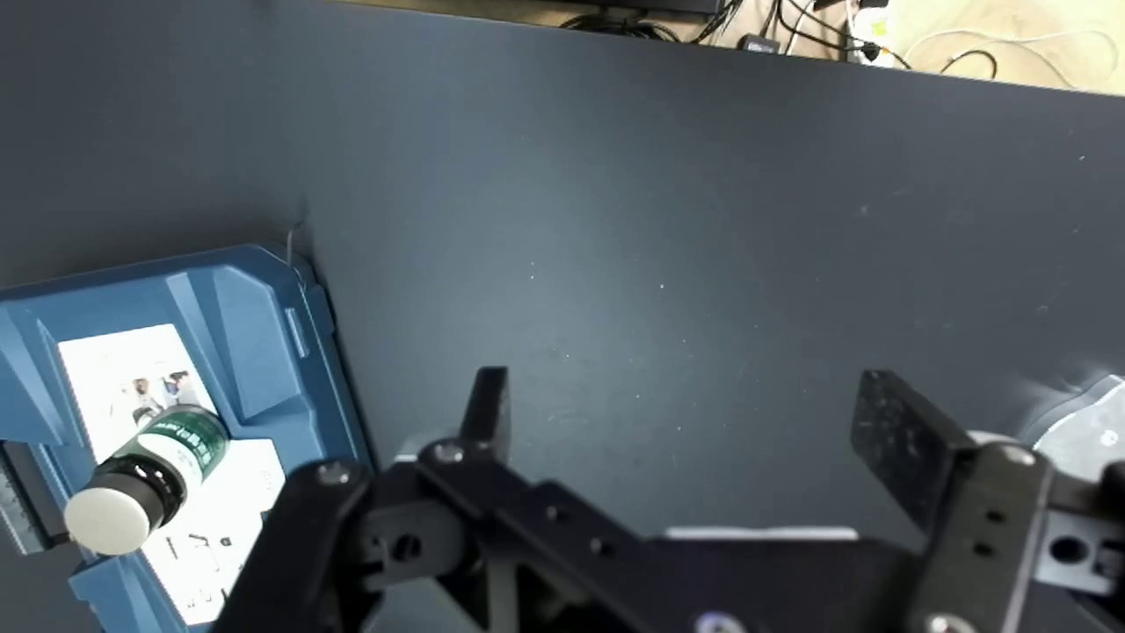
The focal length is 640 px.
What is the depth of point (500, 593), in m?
0.098
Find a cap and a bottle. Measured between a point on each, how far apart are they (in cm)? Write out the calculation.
Cap: at (115, 511), depth ≈ 43.1 cm
Bottle: at (142, 484), depth ≈ 44.2 cm
Difference in the image plane ≈ 1.8 cm
Depth difference = 44.2 − 43.1 = 1.1 cm
Distance = √(difference in the image plane² + depth difference²) = √(1.8² + 1.1²) = 2.1 cm
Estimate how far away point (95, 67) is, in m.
0.530
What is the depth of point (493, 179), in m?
0.566
